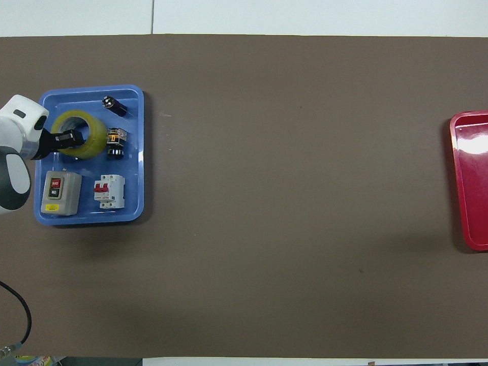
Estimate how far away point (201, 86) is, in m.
0.885
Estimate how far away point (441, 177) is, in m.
0.854
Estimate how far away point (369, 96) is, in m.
0.879
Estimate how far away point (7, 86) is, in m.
0.886
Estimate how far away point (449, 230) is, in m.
0.842
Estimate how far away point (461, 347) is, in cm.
81.3
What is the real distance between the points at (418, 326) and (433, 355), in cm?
7.5
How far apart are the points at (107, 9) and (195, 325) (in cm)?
83.8
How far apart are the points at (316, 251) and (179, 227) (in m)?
0.338
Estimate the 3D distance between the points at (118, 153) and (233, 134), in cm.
27.8
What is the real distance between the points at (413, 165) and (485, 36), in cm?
38.9
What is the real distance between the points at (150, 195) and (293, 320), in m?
0.455
